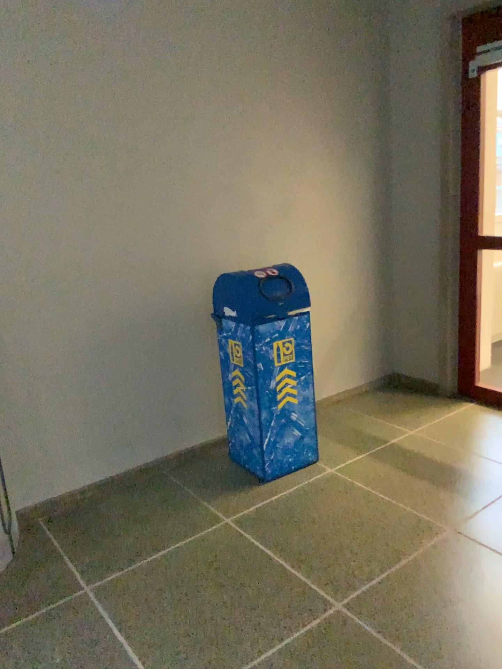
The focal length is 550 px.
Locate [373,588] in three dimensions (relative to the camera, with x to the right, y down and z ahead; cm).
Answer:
(46, 97, 207)

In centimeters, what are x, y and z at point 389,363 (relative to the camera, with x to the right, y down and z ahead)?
(105, 27, 416)

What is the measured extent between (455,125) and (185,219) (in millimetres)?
1793

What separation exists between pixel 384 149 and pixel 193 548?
2864 millimetres

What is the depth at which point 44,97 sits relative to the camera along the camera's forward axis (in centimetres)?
249

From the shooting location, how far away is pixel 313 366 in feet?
12.2

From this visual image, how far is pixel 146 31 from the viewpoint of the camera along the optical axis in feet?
8.89

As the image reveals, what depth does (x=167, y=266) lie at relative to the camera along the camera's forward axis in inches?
117

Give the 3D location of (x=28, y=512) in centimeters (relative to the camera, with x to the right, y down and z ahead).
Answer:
(-109, 91, 272)

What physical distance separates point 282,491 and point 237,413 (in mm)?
452

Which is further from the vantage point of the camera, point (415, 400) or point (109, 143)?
point (415, 400)

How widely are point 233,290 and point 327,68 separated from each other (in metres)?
1.65

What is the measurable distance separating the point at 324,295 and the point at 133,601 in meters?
2.22

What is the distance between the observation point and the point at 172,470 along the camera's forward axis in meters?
3.08

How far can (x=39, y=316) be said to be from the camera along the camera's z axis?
262 cm

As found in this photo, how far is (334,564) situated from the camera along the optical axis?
2.21m

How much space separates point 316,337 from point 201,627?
2.08m

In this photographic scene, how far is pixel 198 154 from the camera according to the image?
299cm

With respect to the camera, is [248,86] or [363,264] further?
[363,264]

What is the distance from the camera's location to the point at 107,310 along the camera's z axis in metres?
2.82

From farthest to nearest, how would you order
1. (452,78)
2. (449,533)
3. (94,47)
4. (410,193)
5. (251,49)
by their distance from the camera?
1. (410,193)
2. (452,78)
3. (251,49)
4. (94,47)
5. (449,533)

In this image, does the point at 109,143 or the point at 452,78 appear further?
the point at 452,78

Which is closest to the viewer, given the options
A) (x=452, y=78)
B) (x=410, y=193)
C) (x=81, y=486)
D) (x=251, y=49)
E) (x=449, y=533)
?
(x=449, y=533)
